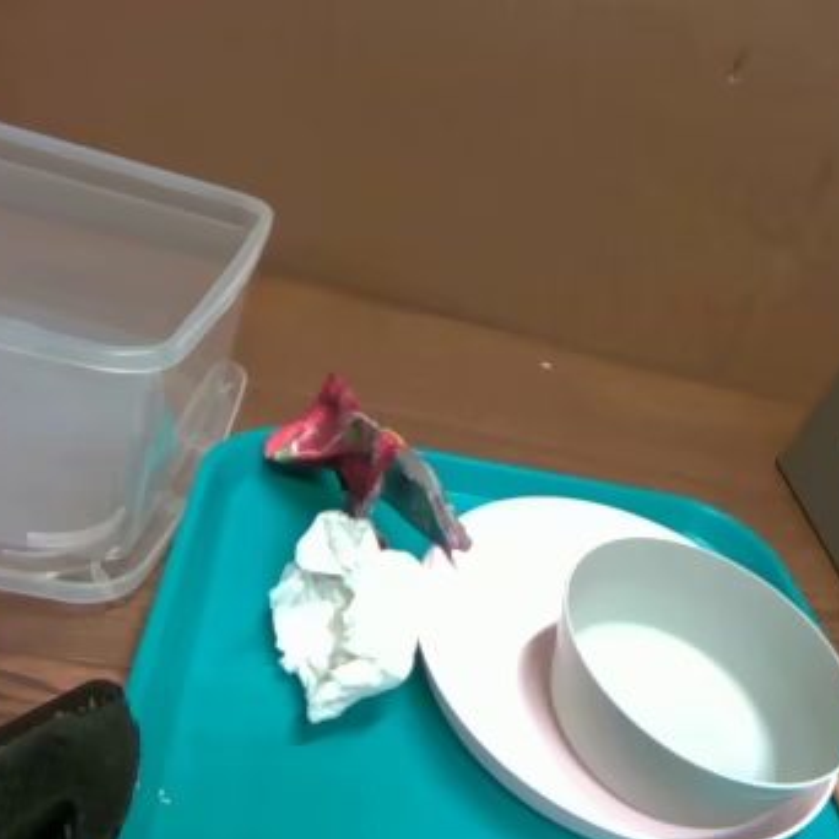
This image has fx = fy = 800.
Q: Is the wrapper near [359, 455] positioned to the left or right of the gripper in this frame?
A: Left.
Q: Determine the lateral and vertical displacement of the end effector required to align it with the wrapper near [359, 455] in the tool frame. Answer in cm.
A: 6.4 cm left / 7.3 cm down.
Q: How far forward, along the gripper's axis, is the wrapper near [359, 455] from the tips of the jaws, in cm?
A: ~21.5 cm.
